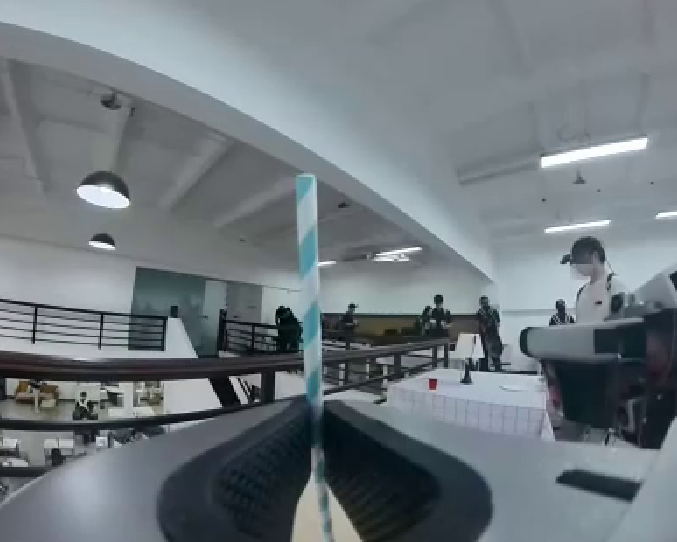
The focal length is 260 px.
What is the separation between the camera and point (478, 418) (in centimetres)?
126.7

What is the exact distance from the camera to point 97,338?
4377 millimetres

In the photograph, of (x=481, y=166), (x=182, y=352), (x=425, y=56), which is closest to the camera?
(x=425, y=56)

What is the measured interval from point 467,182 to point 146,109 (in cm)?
485.1

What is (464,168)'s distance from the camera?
400.3cm

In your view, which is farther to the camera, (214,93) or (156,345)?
(156,345)

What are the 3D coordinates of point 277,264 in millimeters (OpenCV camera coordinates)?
(-1733, -178, 7344)

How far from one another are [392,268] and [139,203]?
639.3 cm

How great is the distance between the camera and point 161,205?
522.4 centimetres

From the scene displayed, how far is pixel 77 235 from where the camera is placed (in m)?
3.98

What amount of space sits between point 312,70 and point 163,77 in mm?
1114

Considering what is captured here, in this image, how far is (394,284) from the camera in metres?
6.70

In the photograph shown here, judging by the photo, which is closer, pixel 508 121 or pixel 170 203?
pixel 508 121

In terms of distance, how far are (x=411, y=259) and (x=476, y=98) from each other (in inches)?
176.79

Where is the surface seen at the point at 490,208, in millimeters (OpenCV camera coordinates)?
(3170, -1293, 5084)

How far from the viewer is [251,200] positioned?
17.273ft

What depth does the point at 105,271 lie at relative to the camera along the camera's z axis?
458.9cm
